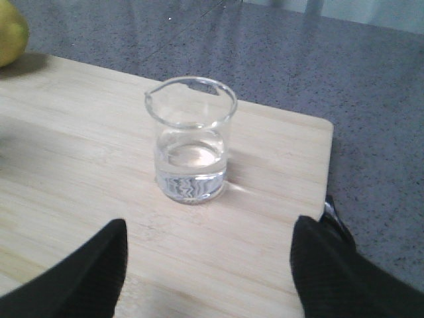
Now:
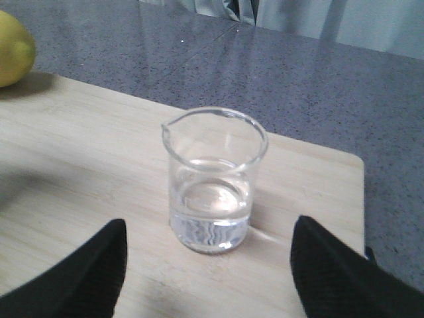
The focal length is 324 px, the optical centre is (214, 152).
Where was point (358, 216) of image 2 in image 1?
[322, 171]
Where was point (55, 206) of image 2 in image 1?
[55, 169]
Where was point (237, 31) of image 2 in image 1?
[224, 7]
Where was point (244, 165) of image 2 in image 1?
[215, 122]
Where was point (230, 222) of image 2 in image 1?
[207, 177]
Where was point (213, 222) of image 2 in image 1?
[193, 177]
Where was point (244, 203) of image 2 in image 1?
[219, 159]
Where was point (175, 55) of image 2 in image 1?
[163, 33]
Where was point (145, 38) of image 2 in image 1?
[133, 16]
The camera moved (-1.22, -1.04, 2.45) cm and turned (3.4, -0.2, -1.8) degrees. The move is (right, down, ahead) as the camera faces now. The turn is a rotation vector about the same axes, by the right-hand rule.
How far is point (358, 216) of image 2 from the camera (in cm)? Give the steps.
Match in image 1: (322, 171)
Lens distortion: small
With the camera's turn undone = (322, 171) rotated by (-3.4, 0.2, 1.8) degrees = (323, 194)
Disparity in x = 323 - 358 = -35 px
Pixels from centre = 323 - 214 = 109 px
Depth = (focal length * move right - pixels from centre * move ahead) / disparity = (324 * (-1.22) - 109 * 2.45) / (-35) = (-395.28 - 267.05) / (-35) = -662.33 / (-35) = 18.9 cm
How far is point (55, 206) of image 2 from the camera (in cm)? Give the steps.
Match in image 1: (55, 169)
Lens distortion: small
With the camera's turn undone = (55, 169) rotated by (-3.4, 0.2, 1.8) degrees = (55, 183)
Disparity in y = 183 - 206 = -23 px
Pixels from centre = 183 - 152 = 31 px
Depth = (focal length * move down - pixels from centre * move ahead) / disparity = (324 * (-1.04) - 31 * 2.45) / (-23) = (-336.96 - 75.95) / (-23) = -412.91 / (-23) = 18.0 cm
